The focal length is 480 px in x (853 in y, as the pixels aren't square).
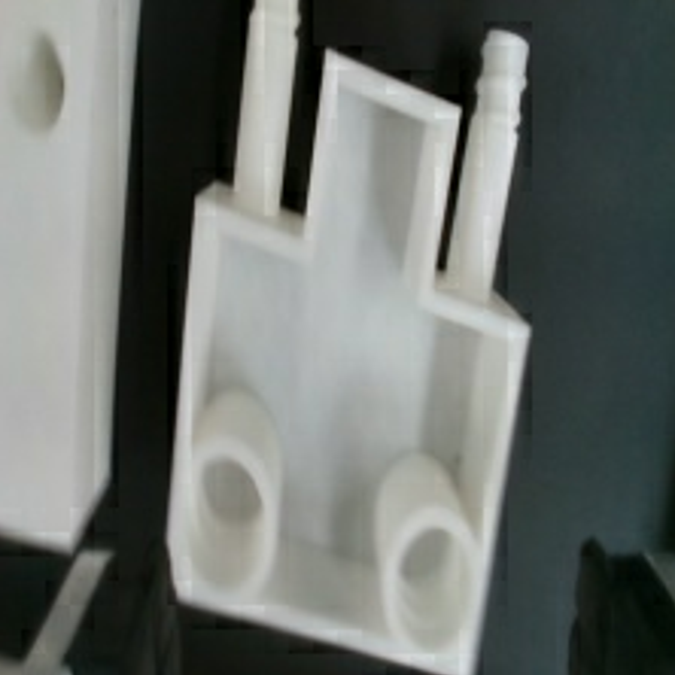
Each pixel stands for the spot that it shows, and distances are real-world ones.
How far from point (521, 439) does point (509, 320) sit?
0.152 feet

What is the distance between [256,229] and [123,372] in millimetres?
65

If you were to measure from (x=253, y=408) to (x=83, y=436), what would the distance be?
5.3 cm

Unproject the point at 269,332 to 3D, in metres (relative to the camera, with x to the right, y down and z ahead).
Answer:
(-0.024, -0.001, 0.170)

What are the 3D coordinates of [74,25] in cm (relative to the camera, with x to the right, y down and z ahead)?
(-7.1, -4.7, 13.0)

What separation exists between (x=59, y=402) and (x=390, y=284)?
0.349 feet

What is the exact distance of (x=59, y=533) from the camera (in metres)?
0.149

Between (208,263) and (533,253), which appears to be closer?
(208,263)

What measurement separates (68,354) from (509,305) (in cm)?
14.4

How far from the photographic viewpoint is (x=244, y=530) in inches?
6.76

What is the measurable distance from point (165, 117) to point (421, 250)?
8.7 centimetres

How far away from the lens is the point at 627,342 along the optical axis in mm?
178

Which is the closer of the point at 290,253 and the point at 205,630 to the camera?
the point at 290,253

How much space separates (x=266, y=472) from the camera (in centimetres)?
15.2

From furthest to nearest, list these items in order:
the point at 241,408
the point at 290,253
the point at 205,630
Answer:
1. the point at 205,630
2. the point at 241,408
3. the point at 290,253

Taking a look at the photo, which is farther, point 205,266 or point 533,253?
point 533,253

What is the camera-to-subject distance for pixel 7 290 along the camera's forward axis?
138 millimetres

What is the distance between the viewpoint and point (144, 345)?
0.555 feet

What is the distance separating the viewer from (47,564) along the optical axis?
17.8 centimetres

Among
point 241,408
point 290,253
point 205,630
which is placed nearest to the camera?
point 290,253

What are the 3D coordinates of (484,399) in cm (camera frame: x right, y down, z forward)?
(5.0, 1.2, 16.2)

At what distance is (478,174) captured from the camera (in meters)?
0.150

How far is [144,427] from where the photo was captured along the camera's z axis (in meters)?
0.173
